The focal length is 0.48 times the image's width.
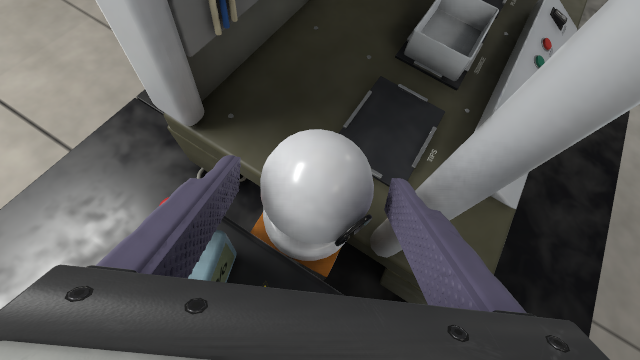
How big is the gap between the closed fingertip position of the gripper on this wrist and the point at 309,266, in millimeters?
75

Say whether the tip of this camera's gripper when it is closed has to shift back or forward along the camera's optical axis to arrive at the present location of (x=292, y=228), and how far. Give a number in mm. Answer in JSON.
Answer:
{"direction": "back", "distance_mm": 30}

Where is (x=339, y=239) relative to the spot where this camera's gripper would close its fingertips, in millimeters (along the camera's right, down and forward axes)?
(15, 31, -27)

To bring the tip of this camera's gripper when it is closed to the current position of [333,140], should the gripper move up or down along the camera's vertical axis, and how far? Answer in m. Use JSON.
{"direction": "up", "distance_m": 0.025}

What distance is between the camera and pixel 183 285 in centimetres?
7.3

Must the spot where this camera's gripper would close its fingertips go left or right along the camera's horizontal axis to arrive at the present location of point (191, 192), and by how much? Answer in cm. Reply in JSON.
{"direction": "left", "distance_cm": 5.4}

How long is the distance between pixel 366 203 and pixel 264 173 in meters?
0.062

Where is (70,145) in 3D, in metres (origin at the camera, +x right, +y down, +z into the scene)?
(-1.067, -0.148, 1.353)

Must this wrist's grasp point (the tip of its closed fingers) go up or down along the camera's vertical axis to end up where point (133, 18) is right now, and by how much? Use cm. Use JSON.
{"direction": "up", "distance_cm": 12.4}

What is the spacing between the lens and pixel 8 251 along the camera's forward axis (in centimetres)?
39.1

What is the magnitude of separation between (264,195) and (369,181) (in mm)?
62

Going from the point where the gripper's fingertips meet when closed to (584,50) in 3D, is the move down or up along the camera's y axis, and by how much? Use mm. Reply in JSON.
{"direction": "up", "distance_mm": 45}

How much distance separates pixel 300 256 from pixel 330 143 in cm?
9.4

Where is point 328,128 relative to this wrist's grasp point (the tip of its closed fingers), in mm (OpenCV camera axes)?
(14, -67, 185)

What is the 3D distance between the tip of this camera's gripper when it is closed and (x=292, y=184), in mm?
42

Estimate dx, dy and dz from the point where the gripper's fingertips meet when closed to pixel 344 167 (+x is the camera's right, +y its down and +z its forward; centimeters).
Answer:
(1.7, -1.0, -3.8)

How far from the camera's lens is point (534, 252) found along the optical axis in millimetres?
477

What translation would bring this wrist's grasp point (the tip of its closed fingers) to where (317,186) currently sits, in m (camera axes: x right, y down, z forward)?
(0.002, 0.001, -0.044)

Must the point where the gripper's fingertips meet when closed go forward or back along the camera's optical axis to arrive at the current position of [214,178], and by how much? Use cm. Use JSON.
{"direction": "back", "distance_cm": 4.8}

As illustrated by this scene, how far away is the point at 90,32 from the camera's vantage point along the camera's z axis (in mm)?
1619
